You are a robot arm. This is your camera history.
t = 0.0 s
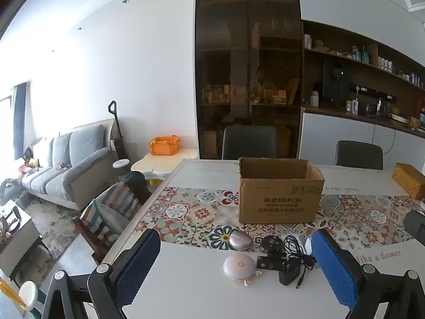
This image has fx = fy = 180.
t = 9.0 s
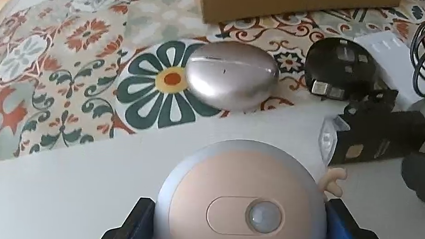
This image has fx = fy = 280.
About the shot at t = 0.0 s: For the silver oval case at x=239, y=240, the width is 6 centimeters.
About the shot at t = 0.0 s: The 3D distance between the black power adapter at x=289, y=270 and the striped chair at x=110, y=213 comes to 57 centimeters.
